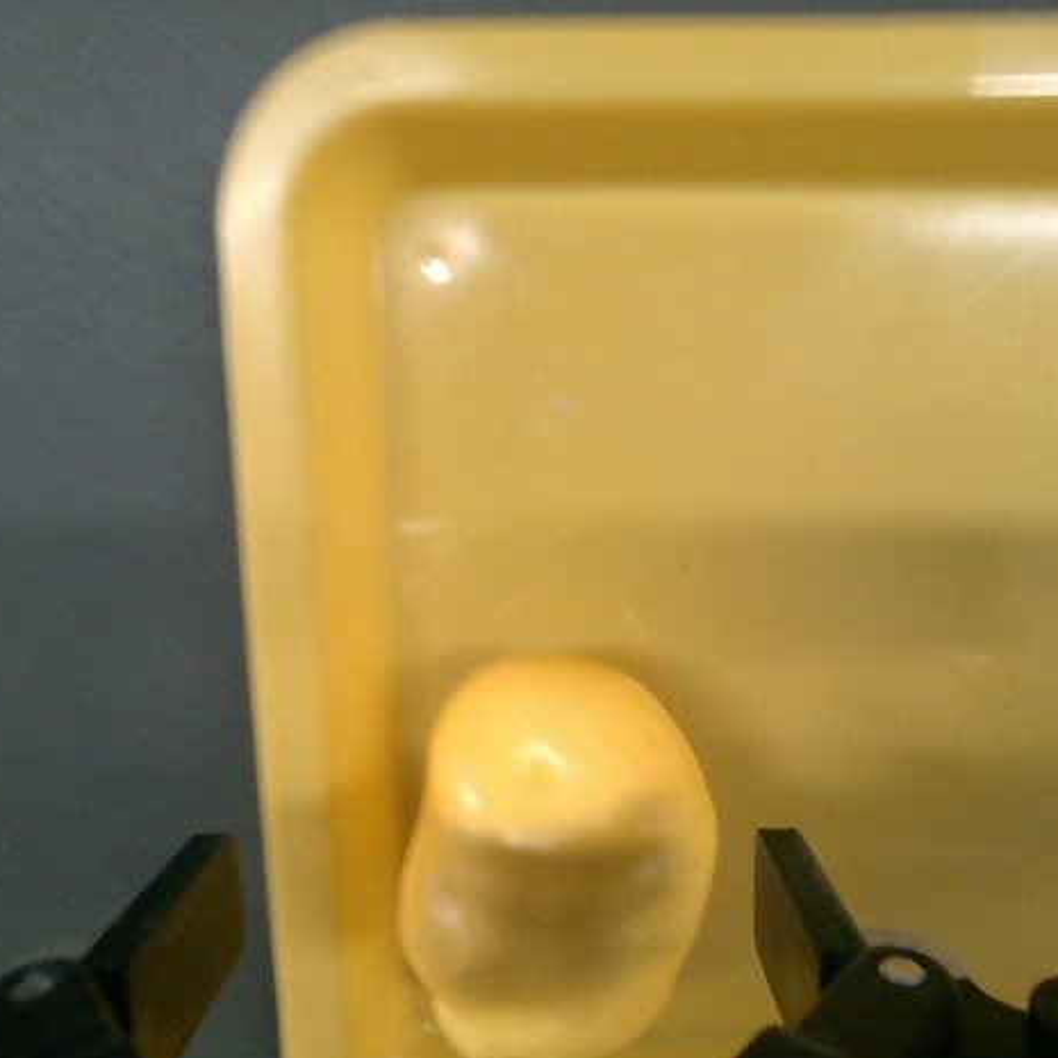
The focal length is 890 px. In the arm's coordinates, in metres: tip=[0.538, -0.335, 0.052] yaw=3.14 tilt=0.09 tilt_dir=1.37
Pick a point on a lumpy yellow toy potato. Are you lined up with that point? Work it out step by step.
Lumpy yellow toy potato: pixel (554, 861)
Spot straight below the gripper: (507, 835)
Error right in the image: about 0.010 m
Error up in the image: about -0.005 m
Image right, in the arm's axes = (cos(yaw), sin(yaw)) = (cos(3.14), sin(3.14)) = (-1.000, 0.002)
Image up, in the arm's axes = (-sin(yaw), cos(yaw)) = (-0.002, -1.000)
Move = error right * image right + error up * image up = 0.010 * (-1.000, 0.002) + (-0.005) * (-0.002, -1.000) = (-0.010, 0.005) m
Target = tip + move = (0.538, -0.335) + (-0.010, 0.005) = (0.528, -0.330) m
Distance to move = sqrt((-0.010)^2 + 0.005^2) = 0.011 m
Lined up (within 0.02 m)? 0.011 < 0.02, so yes
